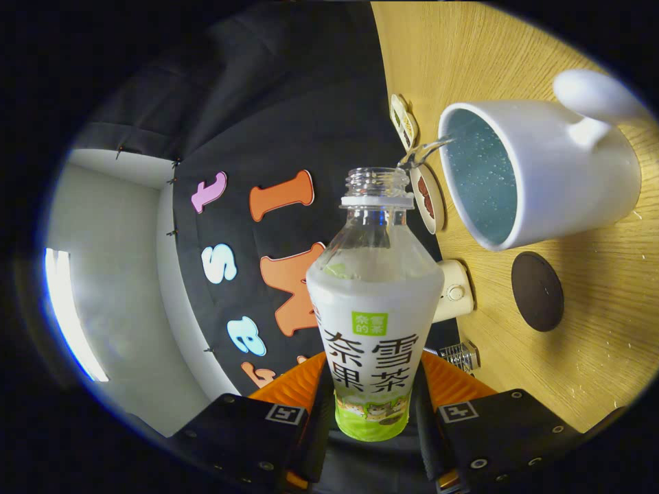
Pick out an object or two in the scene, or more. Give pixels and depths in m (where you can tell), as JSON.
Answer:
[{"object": "table", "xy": [621, 329]}, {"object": "bottle", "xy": [374, 302], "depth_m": 0.073}, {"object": "white cup", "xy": [539, 171]}, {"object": "dark round coaster", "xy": [537, 291]}, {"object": "thin clear stream", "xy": [425, 152]}]

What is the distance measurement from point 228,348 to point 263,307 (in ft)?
1.492

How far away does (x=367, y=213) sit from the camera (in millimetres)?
86

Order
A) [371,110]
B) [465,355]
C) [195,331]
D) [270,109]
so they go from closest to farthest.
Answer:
[465,355], [371,110], [270,109], [195,331]

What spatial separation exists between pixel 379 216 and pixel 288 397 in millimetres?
104

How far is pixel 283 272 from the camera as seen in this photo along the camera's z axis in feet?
2.767

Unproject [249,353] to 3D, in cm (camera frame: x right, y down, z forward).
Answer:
(-42.6, 58.6, 95.6)

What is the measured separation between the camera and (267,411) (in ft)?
0.212

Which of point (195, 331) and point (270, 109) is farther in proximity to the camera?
point (195, 331)

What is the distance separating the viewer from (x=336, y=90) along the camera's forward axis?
81.8 cm

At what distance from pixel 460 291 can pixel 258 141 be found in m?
1.076

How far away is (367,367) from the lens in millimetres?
85

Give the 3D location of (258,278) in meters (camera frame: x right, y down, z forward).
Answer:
(-0.300, 0.147, 0.899)

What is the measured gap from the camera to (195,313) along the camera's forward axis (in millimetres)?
1136

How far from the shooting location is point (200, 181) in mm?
1094

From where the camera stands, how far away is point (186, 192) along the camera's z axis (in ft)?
3.807

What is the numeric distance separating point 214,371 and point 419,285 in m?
1.689

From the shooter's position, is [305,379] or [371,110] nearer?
[305,379]
